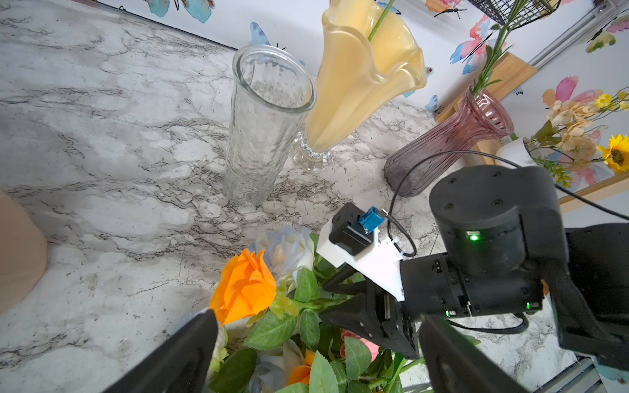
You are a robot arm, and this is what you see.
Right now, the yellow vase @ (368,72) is 22.5 cm from the gripper tips.
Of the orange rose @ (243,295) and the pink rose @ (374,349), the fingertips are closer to the orange rose.
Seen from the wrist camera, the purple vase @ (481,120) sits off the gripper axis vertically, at 3.9 cm up.
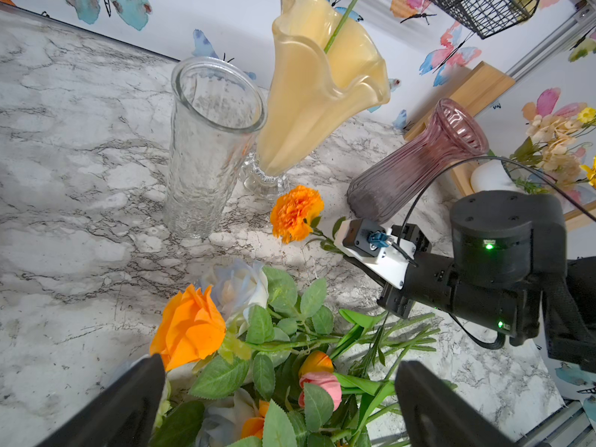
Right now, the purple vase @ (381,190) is 39.5 cm from the gripper tips.
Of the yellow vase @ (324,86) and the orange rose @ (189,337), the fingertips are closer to the orange rose.
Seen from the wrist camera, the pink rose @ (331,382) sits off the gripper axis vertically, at 14.0 cm down.
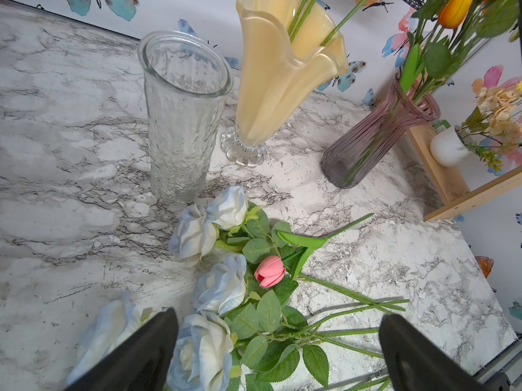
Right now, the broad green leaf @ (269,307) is 18.6 cm from the gripper tips.
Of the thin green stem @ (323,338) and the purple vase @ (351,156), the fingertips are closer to the thin green stem.
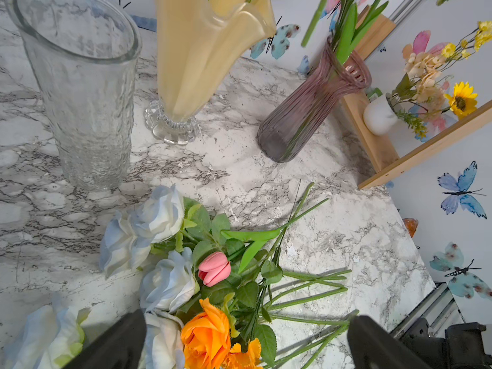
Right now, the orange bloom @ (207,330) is 15.2 cm from the gripper tips.
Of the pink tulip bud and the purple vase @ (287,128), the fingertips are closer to the pink tulip bud.
